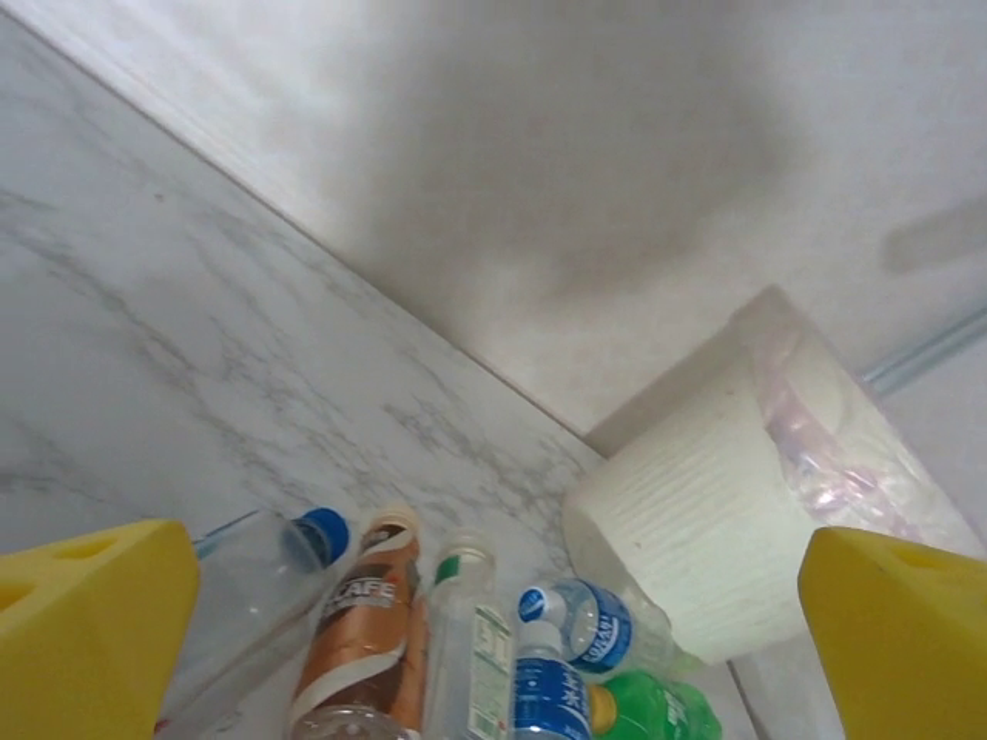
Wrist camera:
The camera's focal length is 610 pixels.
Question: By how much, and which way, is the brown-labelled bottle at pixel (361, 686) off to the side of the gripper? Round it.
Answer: 2 inches to the left or so.

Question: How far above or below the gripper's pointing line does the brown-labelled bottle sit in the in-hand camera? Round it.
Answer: Estimate: 7 inches down.

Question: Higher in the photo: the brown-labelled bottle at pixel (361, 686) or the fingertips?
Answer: In the photo, the fingertips appear higher than the brown-labelled bottle at pixel (361, 686).

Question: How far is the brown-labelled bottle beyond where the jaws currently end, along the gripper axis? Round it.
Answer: I'd say 3 inches.

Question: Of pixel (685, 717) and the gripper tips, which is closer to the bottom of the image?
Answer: Pixel (685, 717) is closer to the bottom edge than the gripper tips.

